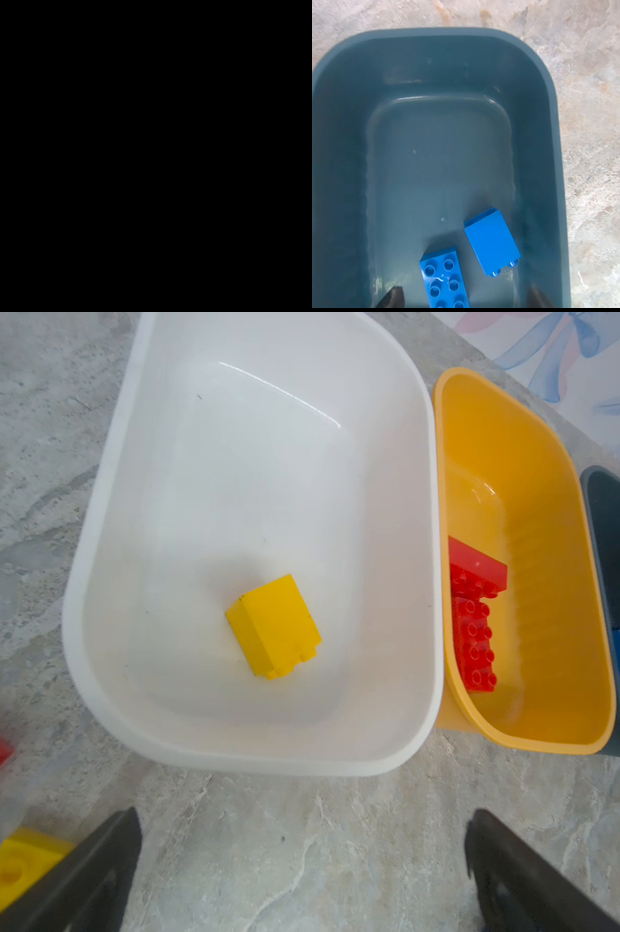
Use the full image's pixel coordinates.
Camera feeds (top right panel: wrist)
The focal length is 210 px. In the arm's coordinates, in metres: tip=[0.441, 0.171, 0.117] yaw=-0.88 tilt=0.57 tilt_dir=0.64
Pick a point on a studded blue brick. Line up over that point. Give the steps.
Studded blue brick: pixel (444, 284)
Spot straight below the gripper: (460, 250)
Error right in the image: about -0.013 m
Error up in the image: about -0.023 m
Image right, in the arm's axes = (cos(yaw), sin(yaw)) = (cos(-0.88), sin(-0.88)) = (0.637, -0.771)
Image up, in the arm's axes = (-sin(yaw), cos(yaw)) = (0.771, 0.637)
Move = error right * image right + error up * image up = -0.013 * (0.637, -0.771) + (-0.023) * (0.771, 0.637) = (-0.026, -0.005) m
Target = tip + move = (0.441, 0.171) + (-0.026, -0.005) = (0.415, 0.166) m
Distance to move = sqrt((-0.026)^2 + (-0.005)^2) = 0.026 m
Lined up before moving (within 0.02 m)? 0.026 >= 0.02, so no
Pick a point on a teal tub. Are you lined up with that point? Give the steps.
Teal tub: pixel (428, 62)
Spot straight below the gripper: (460, 250)
Error right in the image: about -0.025 m
Error up in the image: about 0.140 m
Image right, in the arm's axes = (cos(yaw), sin(yaw)) = (cos(-0.88), sin(-0.88)) = (0.637, -0.771)
Image up, in the arm's axes = (-sin(yaw), cos(yaw)) = (0.771, 0.637)
Move = error right * image right + error up * image up = -0.025 * (0.637, -0.771) + 0.140 * (0.771, 0.637) = (0.092, 0.108) m
Target = tip + move = (0.441, 0.171) + (0.092, 0.108) = (0.533, 0.279) m
Distance to move = sqrt(0.092^2 + 0.108^2) = 0.142 m
Lined up (within 0.02 m)? 0.142 >= 0.02, so no
